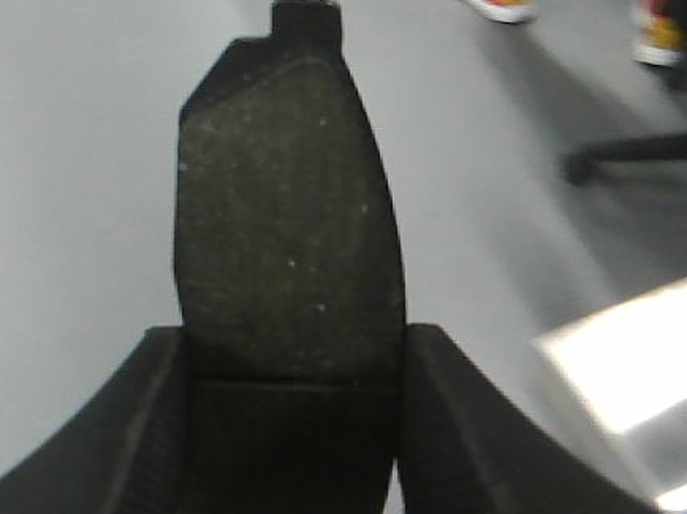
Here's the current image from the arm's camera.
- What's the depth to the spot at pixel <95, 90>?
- I'd estimate 162 centimeters.
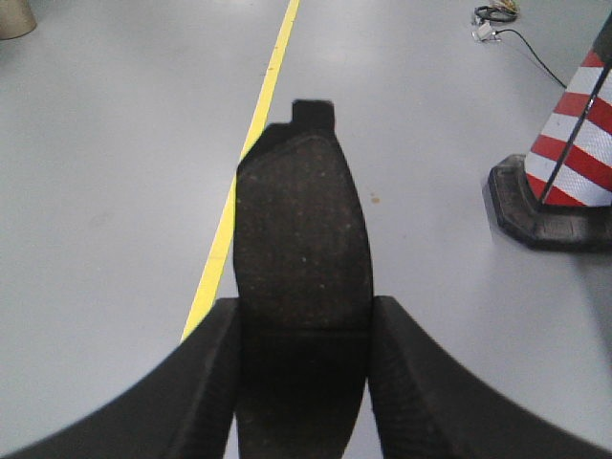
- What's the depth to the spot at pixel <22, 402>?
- I'd estimate 107 centimeters.
